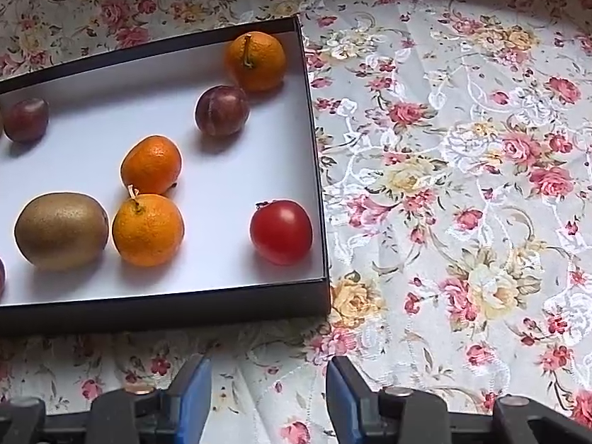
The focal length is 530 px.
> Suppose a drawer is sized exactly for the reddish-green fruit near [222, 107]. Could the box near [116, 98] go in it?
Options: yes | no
no
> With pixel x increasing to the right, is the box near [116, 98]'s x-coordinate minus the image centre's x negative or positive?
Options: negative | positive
negative
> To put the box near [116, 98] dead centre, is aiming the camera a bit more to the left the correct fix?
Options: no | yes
yes
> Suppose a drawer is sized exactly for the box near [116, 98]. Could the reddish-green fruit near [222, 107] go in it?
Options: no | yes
yes
